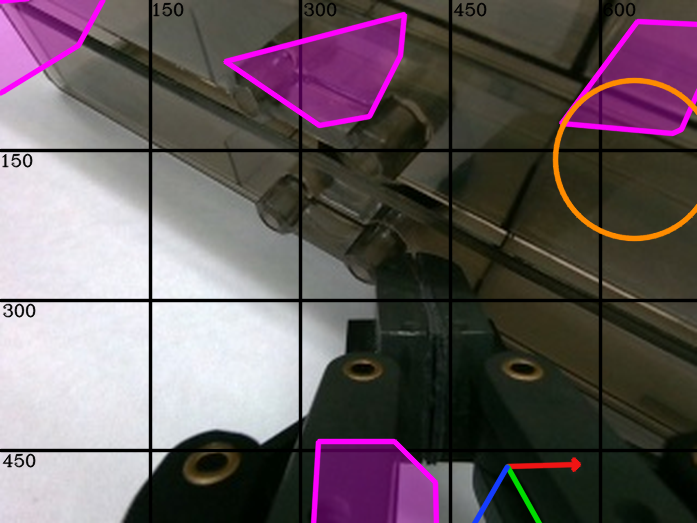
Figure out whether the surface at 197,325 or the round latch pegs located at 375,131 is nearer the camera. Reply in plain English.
Comparing the round latch pegs located at 375,131 with the surface at 197,325, the nearer to the camera is the round latch pegs located at 375,131.

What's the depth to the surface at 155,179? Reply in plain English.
The depth of the surface at 155,179 is 5.6 inches.

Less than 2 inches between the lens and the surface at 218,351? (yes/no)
no

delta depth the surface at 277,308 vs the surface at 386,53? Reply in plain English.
Behind the surface at 386,53, at a greater camera distance, sits the surface at 277,308, by 1.9 inches.

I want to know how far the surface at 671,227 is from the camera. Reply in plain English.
The surface at 671,227 sits 2.5 inches from the camera.

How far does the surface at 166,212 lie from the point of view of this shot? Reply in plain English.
In this image, the depth of the surface at 166,212 is roughly 5.4 inches.

